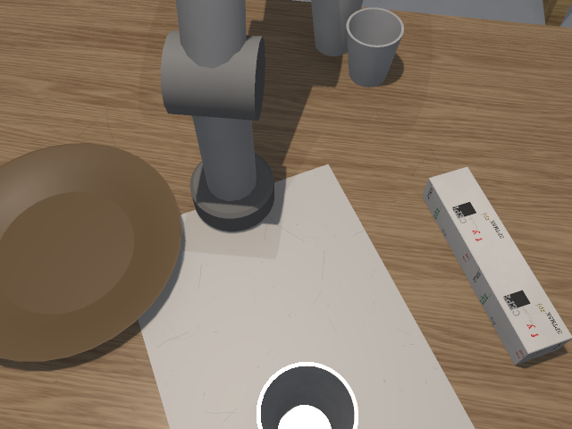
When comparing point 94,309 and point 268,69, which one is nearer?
point 94,309

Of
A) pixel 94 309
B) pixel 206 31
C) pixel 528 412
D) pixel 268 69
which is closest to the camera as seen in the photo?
pixel 206 31

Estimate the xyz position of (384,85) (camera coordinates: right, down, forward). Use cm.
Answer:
(12.4, -16.2, 71.6)

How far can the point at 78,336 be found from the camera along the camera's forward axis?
53.4 centimetres

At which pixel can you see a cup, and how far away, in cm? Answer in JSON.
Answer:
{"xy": [374, 32], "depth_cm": 70.2}

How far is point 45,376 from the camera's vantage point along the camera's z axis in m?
0.53

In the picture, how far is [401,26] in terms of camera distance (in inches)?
26.07

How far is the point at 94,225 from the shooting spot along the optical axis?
23.98 inches

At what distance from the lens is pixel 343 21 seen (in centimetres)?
68.6

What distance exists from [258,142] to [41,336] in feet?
1.02

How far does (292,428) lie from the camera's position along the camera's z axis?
0.50m

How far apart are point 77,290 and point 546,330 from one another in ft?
1.47

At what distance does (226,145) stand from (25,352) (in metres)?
0.26

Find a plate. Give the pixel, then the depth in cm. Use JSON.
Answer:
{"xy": [80, 248], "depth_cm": 59.5}

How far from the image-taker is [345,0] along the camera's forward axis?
0.66 meters

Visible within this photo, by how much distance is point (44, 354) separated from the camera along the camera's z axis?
0.52 m

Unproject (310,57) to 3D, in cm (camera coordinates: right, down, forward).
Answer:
(3.2, -20.4, 74.1)

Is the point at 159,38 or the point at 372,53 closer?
the point at 372,53

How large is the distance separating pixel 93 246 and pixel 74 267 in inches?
1.14
